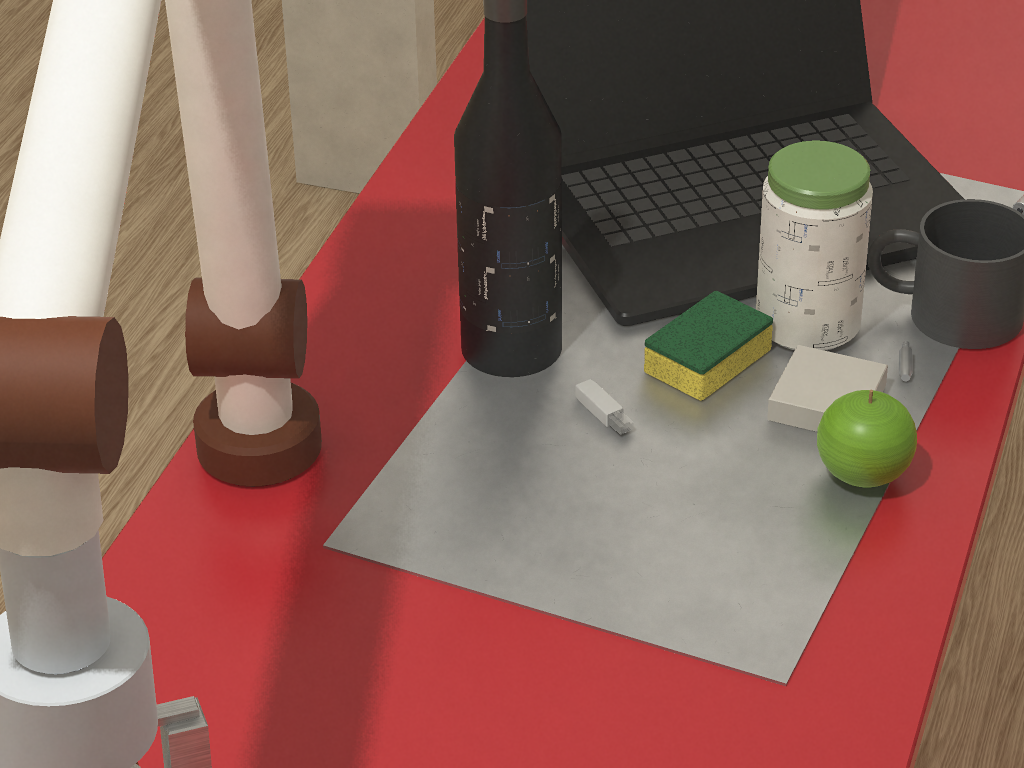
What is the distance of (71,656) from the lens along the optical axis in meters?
1.108

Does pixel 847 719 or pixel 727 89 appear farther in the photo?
pixel 727 89

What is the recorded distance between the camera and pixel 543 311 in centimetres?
175.9

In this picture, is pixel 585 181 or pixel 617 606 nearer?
pixel 617 606

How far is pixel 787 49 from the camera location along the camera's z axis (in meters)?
2.034

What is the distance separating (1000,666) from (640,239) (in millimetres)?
1100

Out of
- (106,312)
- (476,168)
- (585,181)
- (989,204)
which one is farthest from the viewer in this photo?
(106,312)

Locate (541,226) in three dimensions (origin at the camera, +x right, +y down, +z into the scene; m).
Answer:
(0.021, -0.112, 1.713)

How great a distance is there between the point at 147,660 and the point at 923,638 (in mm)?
615

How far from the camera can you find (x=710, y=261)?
188.0 cm

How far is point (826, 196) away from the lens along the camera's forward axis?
1717 millimetres

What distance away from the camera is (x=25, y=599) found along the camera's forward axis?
108.8 cm

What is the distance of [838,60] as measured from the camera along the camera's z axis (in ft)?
6.728

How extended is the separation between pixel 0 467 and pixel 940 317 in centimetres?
93.4

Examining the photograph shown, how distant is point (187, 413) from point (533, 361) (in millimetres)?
1487

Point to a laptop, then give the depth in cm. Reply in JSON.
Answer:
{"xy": [705, 136], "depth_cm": 202.7}

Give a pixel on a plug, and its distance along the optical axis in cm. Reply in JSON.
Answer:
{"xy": [905, 361], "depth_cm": 177.7}

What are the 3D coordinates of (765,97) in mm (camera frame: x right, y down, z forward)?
(214, -242, 2036)

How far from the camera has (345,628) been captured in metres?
1.577
